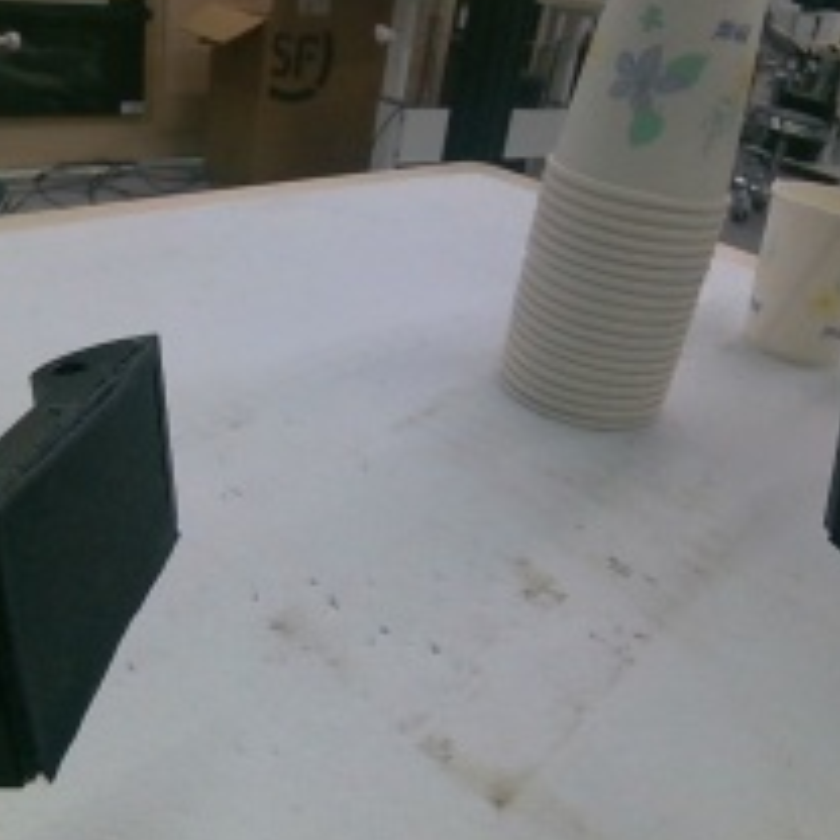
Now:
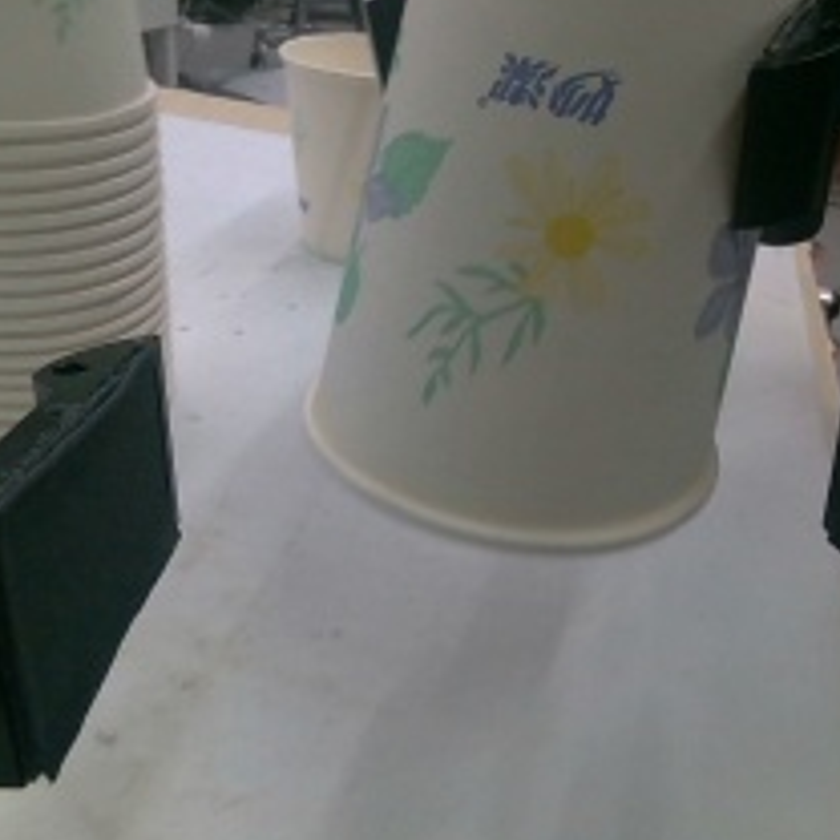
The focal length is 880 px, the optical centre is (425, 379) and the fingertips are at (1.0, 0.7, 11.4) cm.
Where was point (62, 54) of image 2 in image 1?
[701, 162]
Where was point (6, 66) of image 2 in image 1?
[669, 163]
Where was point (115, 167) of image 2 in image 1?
[699, 238]
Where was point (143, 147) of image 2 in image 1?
[715, 230]
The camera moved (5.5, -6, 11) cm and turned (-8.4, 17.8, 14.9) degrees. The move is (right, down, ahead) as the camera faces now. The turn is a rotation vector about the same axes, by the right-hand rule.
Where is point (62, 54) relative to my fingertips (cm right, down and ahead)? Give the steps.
Same point in image 1: (701, 162)
Lens distortion: small
Without the rotation = (701, 162) rotated by (8.4, -17.8, -14.9) degrees = (346, 0)
Disparity in x = 346 − 62 = 284 px
Pixels from centre = 346 − 425 = -79 px
Depth = (focal length × move right − pixels from centre × move ahead) / disparity = (880 × 5.5 − (-79) × 11) / 284 = (4840 − (-869)) / 284 = 5709 / 284 = 20.1 cm
Right of the camera = (x − centre x) × depth / focal length = (62 − 425) × 20.1 / 880 = -8.3 cm
Down from the camera = (y − centre y) × depth / focal length = (54 − 379) × 20.1 / 880 = -7.4 cm
Offset = (right, down, depth) − fingertips = (-8.3, -7.4, 20.1) − (1.0, 0.7, 11.4) = (-9.3, -8.1, 8.7) cm
Between the fingers? no
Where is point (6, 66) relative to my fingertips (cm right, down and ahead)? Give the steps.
Same point in image 1: (669, 163)
Lens distortion: small
Without the rotation = (669, 163) rotated by (8.4, -17.8, -14.9) degrees = (315, 6)
Disparity in x = 315 − 6 = 309 px
Pixels from centre = 315 − 425 = -110 px
Depth = (focal length × move right − pixels from centre × move ahead) / disparity = (880 × 5.5 − (-110) × 11) / 309 = (4840 − (-1210)) / 309 = 6050 / 309 = 19.6 cm
Right of the camera = (x − centre x) × depth / focal length = (6 − 425) × 19.6 / 880 = -9.3 cm
Down from the camera = (y − centre y) × depth / focal length = (66 − 379) × 19.6 / 880 = -7.0 cm
Offset = (right, down, depth) − fingertips = (-9.3, -7.0, 19.6) − (1.0, 0.7, 11.4) = (-10.3, -7.7, 8.2) cm
Between the fingers? no
